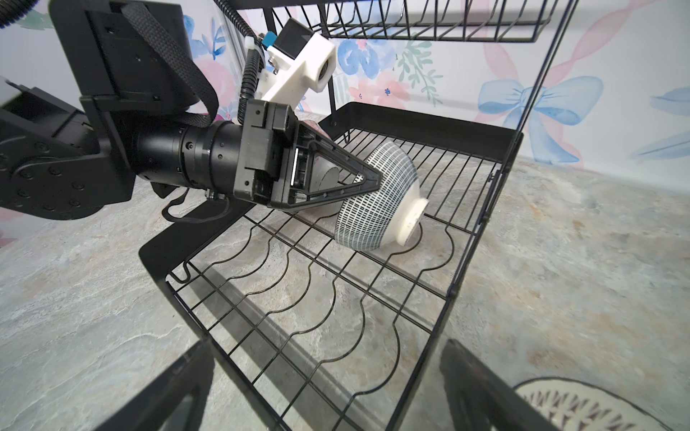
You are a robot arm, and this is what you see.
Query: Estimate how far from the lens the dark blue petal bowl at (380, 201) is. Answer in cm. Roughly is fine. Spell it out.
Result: Twenty-one centimetres.
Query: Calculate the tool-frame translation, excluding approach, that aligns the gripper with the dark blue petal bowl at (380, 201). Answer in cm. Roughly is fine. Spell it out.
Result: Four centimetres to the right and zero centimetres up.
